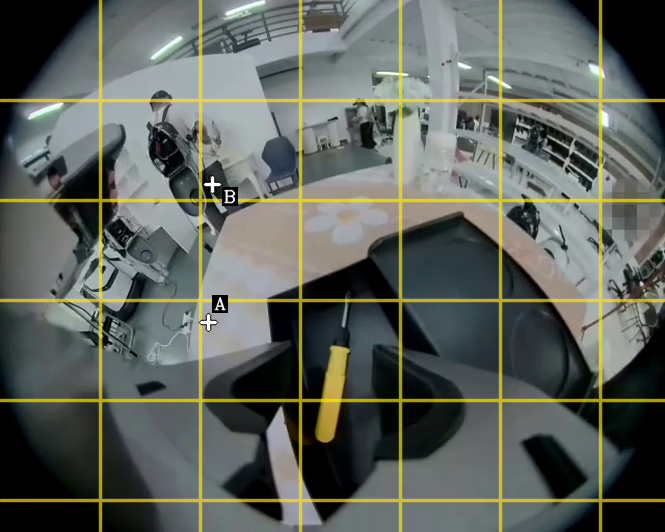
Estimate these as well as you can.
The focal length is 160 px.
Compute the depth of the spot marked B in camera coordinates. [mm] 1289 mm
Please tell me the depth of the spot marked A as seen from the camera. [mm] 225 mm
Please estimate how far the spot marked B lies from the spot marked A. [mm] 1796 mm
